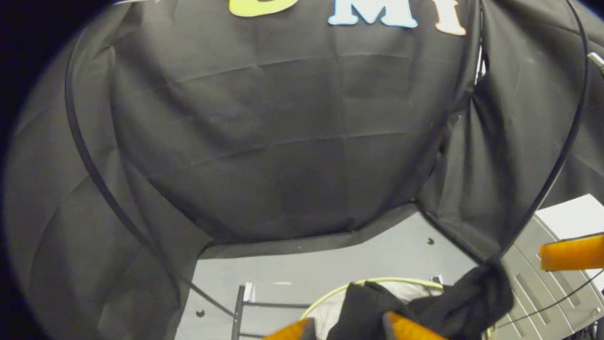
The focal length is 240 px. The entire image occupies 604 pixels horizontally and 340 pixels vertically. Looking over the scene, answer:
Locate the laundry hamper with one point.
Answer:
(391, 282)

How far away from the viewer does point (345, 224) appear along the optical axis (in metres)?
1.132

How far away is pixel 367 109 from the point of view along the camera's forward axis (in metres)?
0.792

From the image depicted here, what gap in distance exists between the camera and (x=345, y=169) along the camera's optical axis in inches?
36.78

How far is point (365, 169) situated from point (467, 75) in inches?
24.61

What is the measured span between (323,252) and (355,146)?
26.71 inches

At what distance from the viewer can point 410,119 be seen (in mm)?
813

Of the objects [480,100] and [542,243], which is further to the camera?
[480,100]

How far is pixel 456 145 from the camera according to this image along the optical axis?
0.821 m

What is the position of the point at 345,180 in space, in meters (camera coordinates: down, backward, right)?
(0.049, -0.967, 0.181)

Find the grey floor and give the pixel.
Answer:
[318, 266]

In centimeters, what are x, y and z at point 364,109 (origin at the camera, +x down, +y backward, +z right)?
(-25.3, -79.2, 21.2)

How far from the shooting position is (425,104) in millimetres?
776

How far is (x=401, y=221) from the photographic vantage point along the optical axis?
124.0cm

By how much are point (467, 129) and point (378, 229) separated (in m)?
0.795

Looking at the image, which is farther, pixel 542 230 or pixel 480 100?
pixel 480 100

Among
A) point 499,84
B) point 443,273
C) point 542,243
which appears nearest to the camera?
point 542,243

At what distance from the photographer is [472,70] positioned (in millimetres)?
639

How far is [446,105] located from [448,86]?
0.096 m
